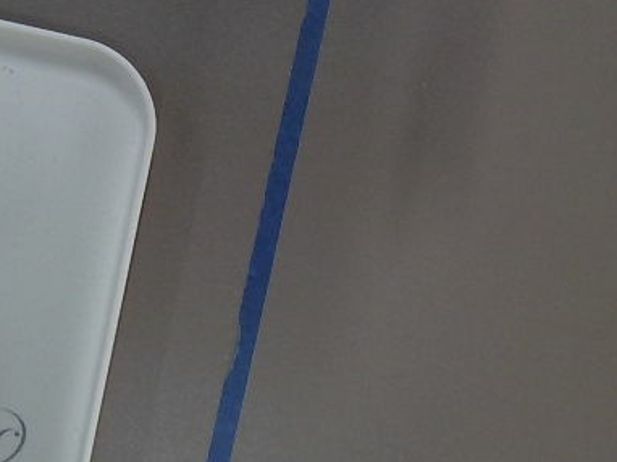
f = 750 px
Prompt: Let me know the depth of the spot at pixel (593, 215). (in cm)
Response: 35.0 centimeters.

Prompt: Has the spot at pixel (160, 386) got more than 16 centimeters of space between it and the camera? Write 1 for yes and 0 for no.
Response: 1

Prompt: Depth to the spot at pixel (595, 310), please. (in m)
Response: Close to 0.352 meters.

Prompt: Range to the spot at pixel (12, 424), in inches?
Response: It's 12.2 inches away.

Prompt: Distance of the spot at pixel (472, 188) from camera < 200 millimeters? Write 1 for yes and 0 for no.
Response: 0

